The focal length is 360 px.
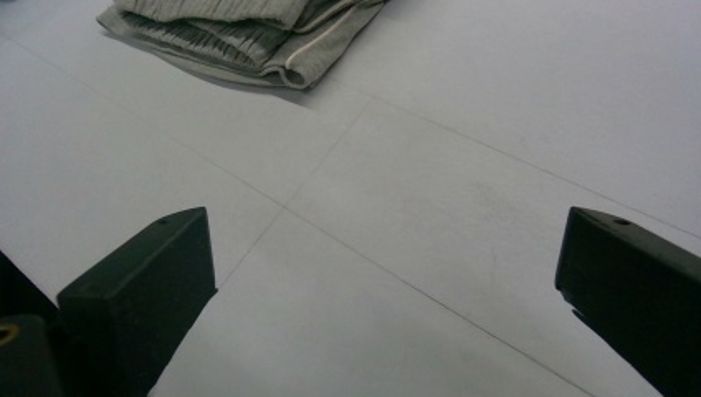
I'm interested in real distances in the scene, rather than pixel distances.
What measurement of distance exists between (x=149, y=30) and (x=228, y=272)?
0.655ft

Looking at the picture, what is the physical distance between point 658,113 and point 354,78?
179mm

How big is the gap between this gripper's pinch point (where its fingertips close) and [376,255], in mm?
72

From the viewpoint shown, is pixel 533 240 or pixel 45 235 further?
pixel 45 235

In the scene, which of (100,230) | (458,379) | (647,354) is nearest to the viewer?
(647,354)

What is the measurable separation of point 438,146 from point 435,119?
20 millimetres

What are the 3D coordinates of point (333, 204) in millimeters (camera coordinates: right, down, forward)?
(-9, 3, 198)

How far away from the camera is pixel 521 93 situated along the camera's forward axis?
22.0 cm

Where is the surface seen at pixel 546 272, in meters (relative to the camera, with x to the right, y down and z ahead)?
(0.093, 0.034, 0.168)

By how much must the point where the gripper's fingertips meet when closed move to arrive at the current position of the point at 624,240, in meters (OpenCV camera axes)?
(0.046, 0.000, -0.041)

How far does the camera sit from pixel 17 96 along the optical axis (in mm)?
266

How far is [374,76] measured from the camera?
0.24m

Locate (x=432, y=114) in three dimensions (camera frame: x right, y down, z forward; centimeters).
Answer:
(5.1, -5.1, 21.9)

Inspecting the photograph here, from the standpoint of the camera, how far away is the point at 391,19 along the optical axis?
26.3cm

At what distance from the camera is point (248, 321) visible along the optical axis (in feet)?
0.57

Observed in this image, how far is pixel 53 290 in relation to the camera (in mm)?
192

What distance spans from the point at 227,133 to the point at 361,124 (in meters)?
0.09

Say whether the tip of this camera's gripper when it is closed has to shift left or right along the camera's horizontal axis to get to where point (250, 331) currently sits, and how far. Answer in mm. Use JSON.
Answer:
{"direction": "left", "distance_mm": 56}

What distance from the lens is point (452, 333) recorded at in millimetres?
160

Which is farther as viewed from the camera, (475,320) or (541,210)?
(541,210)

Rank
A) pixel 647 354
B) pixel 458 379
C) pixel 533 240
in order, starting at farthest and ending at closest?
pixel 533 240, pixel 458 379, pixel 647 354

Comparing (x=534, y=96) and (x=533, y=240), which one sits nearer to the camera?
(x=533, y=240)

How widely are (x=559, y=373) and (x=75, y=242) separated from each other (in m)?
0.26

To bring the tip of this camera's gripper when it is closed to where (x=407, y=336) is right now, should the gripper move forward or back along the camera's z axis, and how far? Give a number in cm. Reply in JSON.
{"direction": "forward", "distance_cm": 4.9}

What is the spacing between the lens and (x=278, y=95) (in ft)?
0.79

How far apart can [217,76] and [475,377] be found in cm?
23.9

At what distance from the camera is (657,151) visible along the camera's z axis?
192mm
